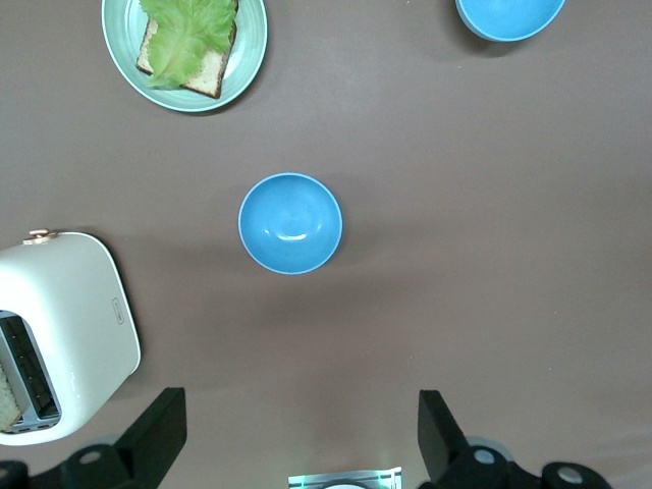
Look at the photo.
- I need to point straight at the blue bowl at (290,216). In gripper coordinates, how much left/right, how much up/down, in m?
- 0.043 m left, then 0.073 m up
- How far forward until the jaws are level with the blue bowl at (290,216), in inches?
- 15.4 in
